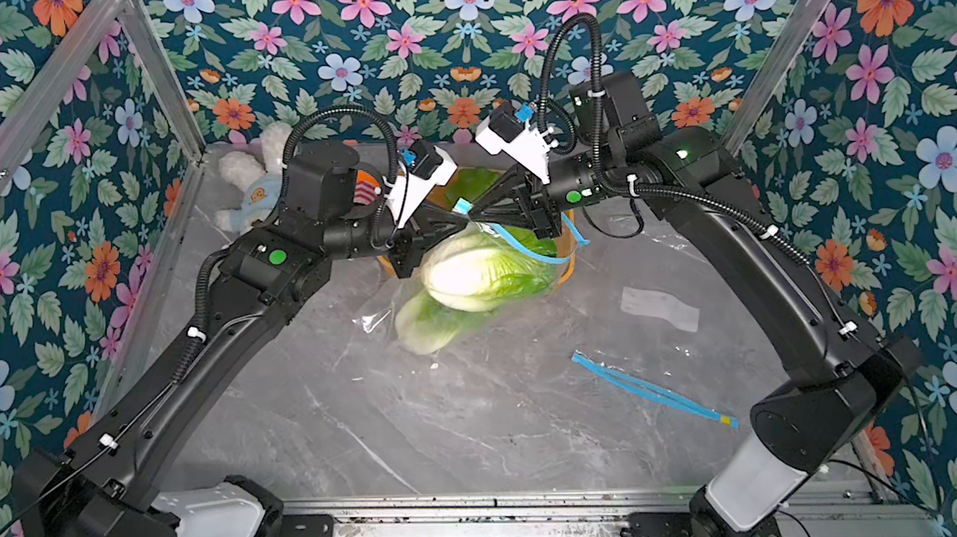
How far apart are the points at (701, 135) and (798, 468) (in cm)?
30.1
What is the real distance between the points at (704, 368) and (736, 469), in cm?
34.0
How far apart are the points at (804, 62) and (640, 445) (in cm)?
75.0
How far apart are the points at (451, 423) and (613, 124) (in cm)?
54.0
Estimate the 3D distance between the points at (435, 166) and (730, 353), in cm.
67.5
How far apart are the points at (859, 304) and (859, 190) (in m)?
0.186
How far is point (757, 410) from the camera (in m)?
0.495
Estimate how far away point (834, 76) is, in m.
0.948
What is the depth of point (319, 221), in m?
0.532
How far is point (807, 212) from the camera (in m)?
1.024
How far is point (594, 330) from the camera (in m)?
0.949
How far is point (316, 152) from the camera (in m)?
0.545
